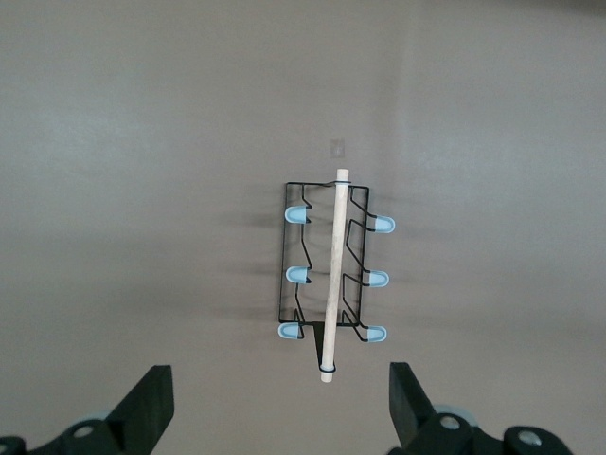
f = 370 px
| the surface at [369, 161] observed depth | 57.9 cm. |
| the surface at [170, 195] distance to camera | 57.4 cm. |
| lens-to-surface at [453, 75] distance | 57.0 cm. |
| the surface at [570, 171] depth | 59.1 cm. |
| the surface at [463, 27] camera distance | 56.3 cm. |
| the surface at [202, 55] depth value | 55.4 cm. |
| range the surface at [453, 75] to the surface at [463, 27] | 7.3 cm. |
